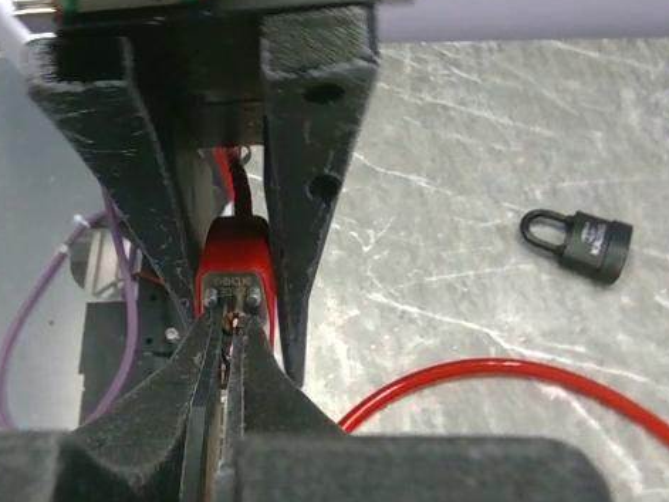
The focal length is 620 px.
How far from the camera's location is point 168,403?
0.087m

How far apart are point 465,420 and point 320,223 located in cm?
39.6

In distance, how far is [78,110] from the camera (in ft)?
0.377

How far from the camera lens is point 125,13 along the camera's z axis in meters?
0.110

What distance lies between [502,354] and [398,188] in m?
0.182

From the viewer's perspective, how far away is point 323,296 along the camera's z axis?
21.66 inches

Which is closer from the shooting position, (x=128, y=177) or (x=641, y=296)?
(x=128, y=177)

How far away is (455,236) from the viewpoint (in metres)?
0.588

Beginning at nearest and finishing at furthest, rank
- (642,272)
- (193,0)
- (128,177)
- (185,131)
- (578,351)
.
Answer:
(193,0)
(128,177)
(185,131)
(578,351)
(642,272)

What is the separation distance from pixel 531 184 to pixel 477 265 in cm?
10.8

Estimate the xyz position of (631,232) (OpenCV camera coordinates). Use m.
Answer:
(0.254, -0.016, 0.567)

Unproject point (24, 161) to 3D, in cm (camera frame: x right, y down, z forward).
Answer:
(-31.5, -9.2, 59.3)

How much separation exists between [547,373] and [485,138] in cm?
24.4

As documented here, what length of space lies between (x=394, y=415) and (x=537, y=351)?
0.135 metres

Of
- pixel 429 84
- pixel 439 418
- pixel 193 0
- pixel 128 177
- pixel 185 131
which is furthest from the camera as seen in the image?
pixel 429 84

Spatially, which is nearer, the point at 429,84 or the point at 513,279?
the point at 513,279

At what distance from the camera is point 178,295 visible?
0.546ft

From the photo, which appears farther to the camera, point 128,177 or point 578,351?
point 578,351

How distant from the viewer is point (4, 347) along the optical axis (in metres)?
0.500

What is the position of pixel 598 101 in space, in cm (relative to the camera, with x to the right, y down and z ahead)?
(27.1, -15.5, 67.5)

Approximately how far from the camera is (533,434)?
508 mm

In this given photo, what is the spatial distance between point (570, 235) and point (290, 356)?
44.4cm

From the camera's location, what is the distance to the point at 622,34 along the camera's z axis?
29.12 inches
